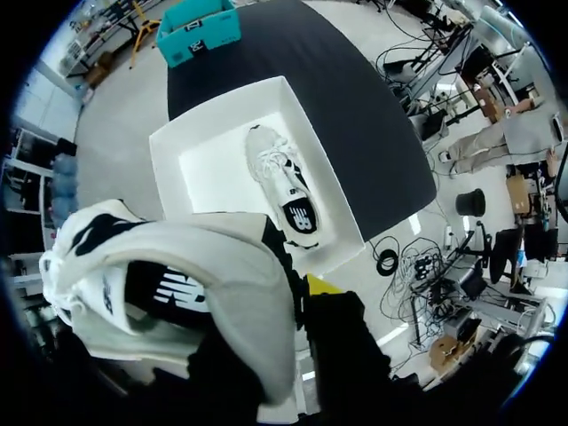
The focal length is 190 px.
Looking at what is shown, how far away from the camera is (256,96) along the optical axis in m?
0.35

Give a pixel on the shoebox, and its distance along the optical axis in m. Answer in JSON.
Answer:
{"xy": [213, 174], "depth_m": 0.432}

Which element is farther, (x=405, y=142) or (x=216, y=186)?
(x=405, y=142)

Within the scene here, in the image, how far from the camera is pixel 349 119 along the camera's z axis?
46.2cm

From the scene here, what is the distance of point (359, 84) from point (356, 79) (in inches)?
0.96

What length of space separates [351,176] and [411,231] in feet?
3.82

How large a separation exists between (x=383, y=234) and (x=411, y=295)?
65.1cm

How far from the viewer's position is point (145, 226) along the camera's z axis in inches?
3.08

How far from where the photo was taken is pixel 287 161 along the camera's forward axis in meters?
0.37

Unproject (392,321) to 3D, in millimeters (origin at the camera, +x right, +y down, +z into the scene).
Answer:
(895, 961, 1198)

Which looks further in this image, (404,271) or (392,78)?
(404,271)

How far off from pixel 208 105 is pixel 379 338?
1857 mm

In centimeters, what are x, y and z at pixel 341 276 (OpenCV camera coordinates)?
(37.3, 47.0, 121.1)

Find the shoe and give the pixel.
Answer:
(169, 285)

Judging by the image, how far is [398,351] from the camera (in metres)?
1.18

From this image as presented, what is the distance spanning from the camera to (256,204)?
43.4 cm

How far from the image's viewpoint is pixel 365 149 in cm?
45.9

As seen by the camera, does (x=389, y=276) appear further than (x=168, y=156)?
Yes

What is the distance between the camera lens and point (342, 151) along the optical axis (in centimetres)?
45.5
